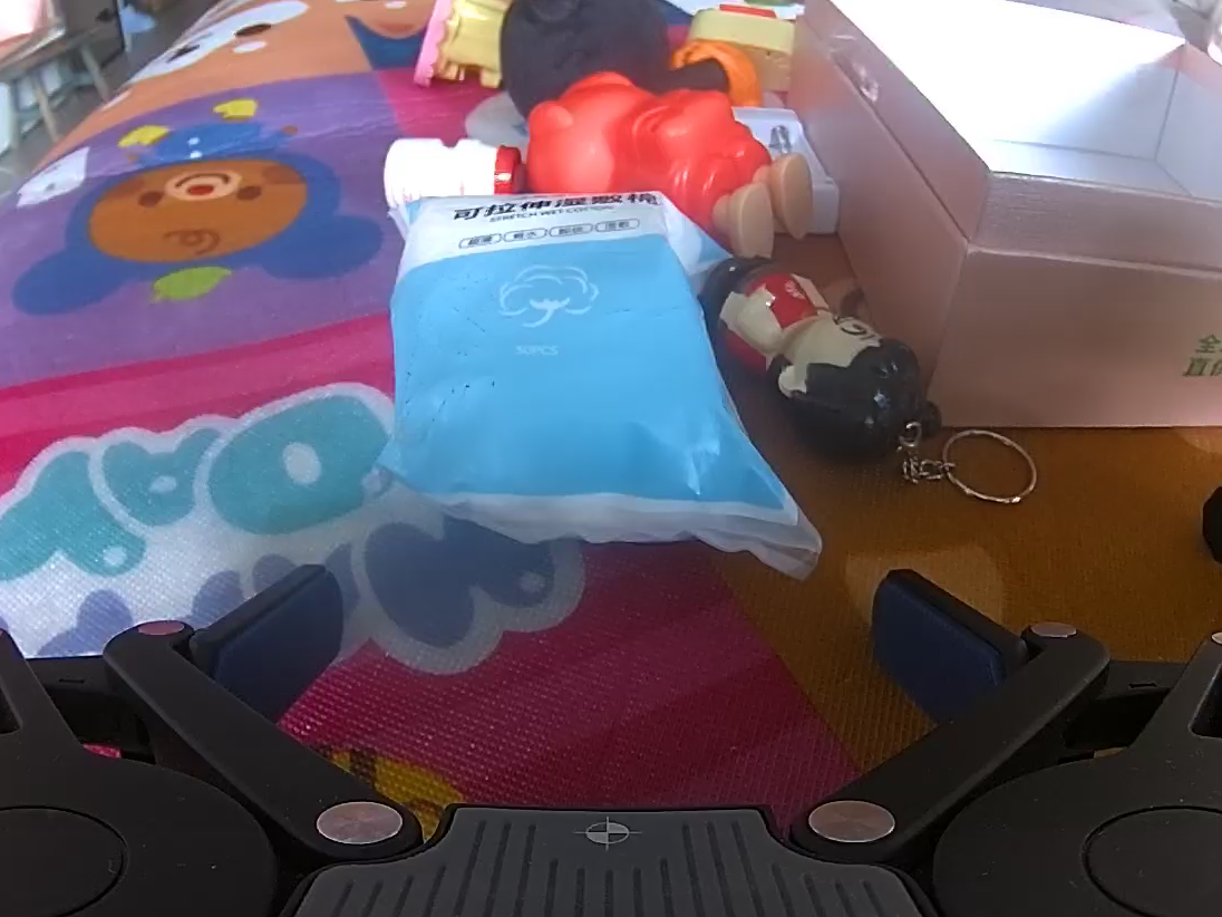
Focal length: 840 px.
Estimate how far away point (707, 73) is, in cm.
27.9
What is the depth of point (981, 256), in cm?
16.3
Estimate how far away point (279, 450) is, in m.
0.19
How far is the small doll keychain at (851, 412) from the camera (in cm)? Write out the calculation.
Actual span ≈ 2.9 cm
Edge pixels: (825, 452), (898, 343)
Span in the image = √((898 − 825)² + (452 − 343)²) = 131 px
Depth = focal length × actual span / span in the image = 840 × 2.9 / 131 = 18.6 cm
